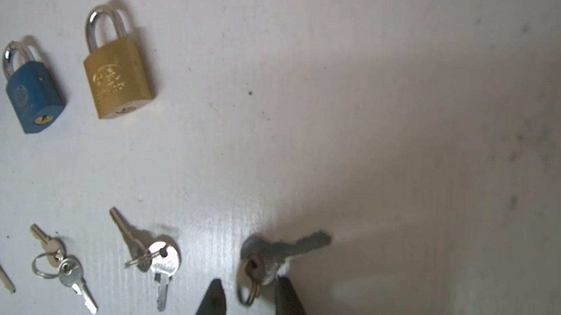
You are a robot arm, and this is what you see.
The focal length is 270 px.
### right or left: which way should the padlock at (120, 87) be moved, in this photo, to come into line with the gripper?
right

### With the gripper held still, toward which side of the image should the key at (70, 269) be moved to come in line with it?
right

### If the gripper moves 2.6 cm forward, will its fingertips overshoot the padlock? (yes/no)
no

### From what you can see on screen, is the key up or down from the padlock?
down

